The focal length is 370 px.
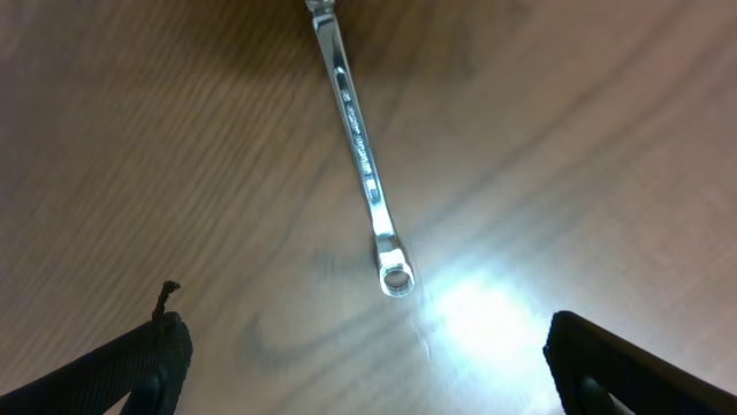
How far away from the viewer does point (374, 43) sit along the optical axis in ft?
0.586

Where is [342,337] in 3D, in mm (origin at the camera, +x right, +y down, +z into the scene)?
(-13, 78, 222)

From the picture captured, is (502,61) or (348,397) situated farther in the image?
(348,397)

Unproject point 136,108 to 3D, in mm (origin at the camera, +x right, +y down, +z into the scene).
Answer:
(-117, -49, 189)

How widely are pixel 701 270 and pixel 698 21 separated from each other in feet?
0.427

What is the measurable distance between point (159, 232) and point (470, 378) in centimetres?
20.2

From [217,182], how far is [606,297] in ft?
0.743

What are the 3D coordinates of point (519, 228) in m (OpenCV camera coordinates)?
(0.084, 0.012, 0.202)

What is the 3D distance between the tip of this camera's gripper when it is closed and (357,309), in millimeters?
124

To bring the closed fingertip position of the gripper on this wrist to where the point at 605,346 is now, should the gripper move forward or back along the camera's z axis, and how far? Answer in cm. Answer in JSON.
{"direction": "back", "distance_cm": 1.9}

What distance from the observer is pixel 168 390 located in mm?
85

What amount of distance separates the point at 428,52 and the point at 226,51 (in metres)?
0.098

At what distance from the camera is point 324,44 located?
0.176 meters

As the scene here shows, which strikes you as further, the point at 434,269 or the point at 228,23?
the point at 434,269

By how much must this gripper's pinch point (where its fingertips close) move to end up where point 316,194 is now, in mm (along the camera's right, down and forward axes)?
(-26, -41, 104)

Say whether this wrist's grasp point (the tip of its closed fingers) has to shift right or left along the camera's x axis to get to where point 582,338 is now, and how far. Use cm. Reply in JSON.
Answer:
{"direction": "right", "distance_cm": 4.8}

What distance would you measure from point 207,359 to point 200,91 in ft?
0.516

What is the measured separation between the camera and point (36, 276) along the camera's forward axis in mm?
215

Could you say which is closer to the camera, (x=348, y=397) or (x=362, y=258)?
(x=362, y=258)

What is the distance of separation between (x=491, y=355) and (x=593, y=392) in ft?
0.512

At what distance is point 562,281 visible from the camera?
0.210 metres

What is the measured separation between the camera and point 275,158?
194 millimetres

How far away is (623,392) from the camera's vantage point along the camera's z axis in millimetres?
68

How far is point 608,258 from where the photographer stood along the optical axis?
0.205m

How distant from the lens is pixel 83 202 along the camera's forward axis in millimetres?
203
